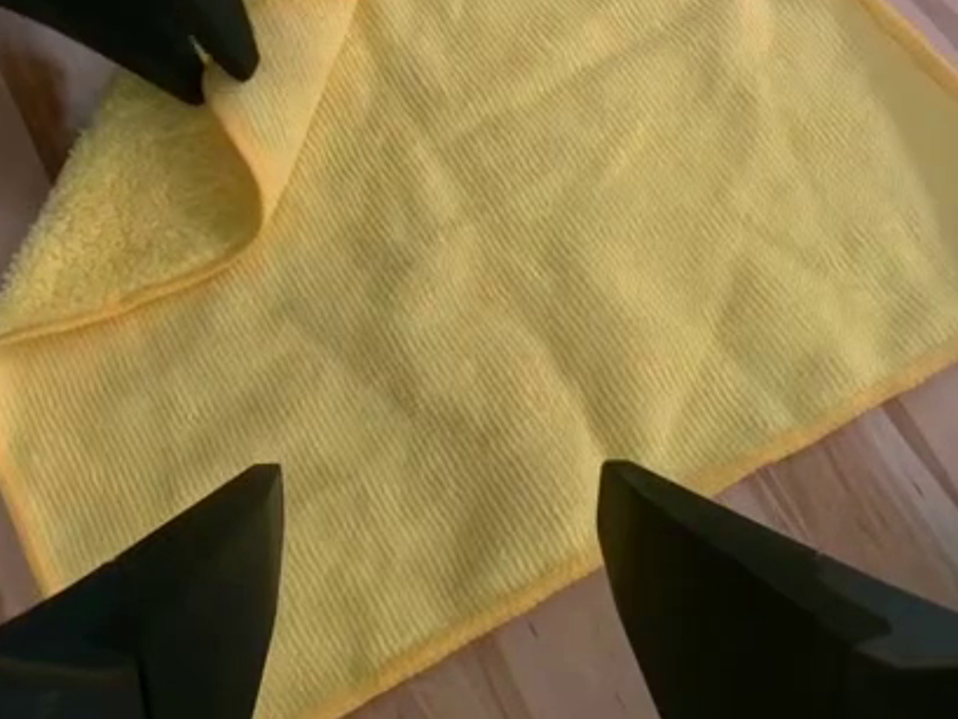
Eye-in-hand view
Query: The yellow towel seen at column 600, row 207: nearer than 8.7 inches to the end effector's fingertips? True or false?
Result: true
